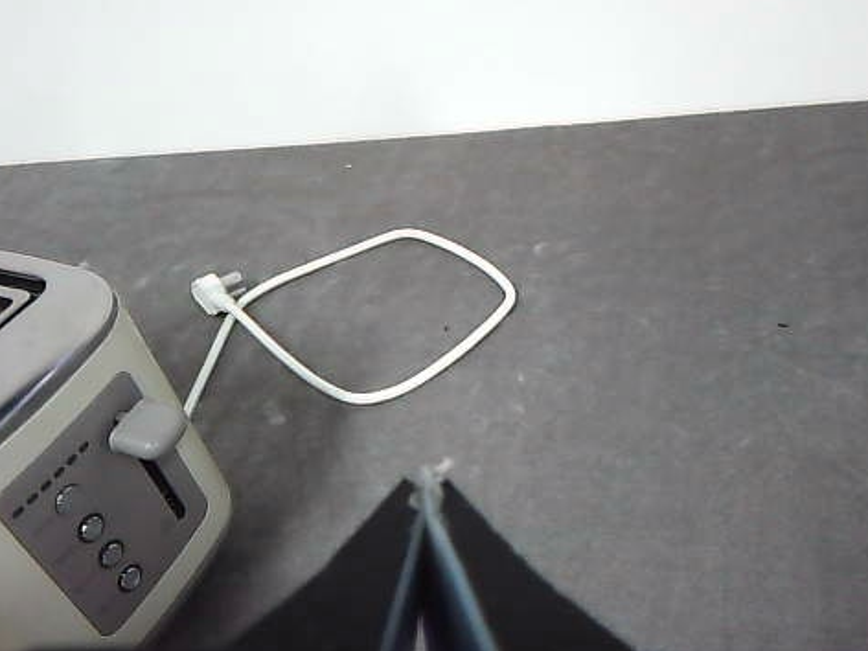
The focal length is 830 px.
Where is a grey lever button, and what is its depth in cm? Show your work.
Position in the image: (149, 429)
Edges: (118, 420), (179, 439)
Size in pixels = √((179 - 118)² + (439 - 420)²) = 64 px
Actual size ≈ 3.1 cm
Depth = focal length × actual size / size in pixels = 830 × 3.1 / 64 = 40.2 cm
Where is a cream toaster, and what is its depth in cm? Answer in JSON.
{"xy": [0, 449], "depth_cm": 33.9}
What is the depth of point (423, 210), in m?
0.723
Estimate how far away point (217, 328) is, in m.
0.655
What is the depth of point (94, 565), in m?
0.390
